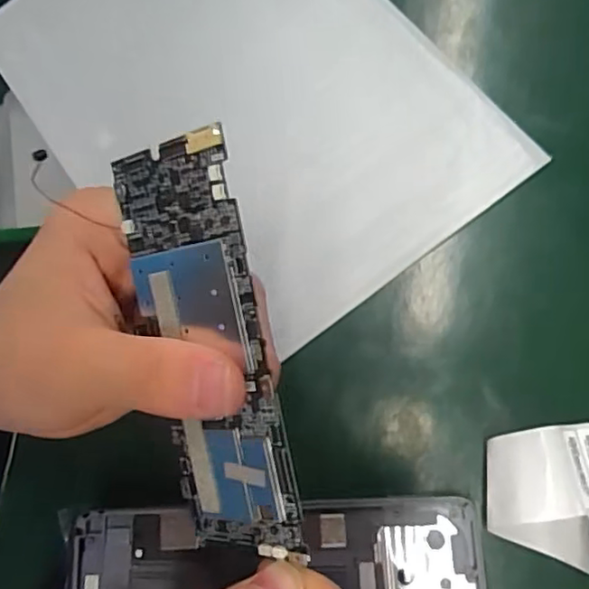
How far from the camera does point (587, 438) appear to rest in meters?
0.25

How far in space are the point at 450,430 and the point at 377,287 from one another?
0.07 metres

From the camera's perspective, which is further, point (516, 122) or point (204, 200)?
point (516, 122)

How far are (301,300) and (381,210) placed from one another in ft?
0.20

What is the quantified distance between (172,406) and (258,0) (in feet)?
0.89

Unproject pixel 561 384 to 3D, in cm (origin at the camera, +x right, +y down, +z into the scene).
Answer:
(12.0, 4.0, 26.9)

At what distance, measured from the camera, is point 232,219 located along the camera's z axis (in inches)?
6.41

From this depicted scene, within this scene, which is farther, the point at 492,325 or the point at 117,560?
the point at 492,325

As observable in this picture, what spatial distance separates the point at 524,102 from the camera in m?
0.31

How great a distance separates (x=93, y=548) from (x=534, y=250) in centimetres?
24.0

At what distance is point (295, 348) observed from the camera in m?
0.28

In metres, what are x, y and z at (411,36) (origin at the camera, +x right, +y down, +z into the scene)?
(0.063, -0.139, 0.323)

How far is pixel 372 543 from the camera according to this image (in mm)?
241

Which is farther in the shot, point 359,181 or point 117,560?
point 359,181

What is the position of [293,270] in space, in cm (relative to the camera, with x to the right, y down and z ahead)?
(-0.1, -1.2, 29.5)

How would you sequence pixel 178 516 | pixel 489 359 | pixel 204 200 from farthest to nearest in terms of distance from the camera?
pixel 489 359 → pixel 178 516 → pixel 204 200

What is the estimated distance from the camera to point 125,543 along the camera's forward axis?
0.25 meters

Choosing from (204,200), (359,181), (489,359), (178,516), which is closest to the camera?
(204,200)

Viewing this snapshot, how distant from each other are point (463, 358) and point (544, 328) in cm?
4.0

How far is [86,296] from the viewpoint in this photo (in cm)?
19.1

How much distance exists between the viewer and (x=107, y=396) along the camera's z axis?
0.567 feet

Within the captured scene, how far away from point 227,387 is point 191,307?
2.7 centimetres

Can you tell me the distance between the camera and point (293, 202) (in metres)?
0.31
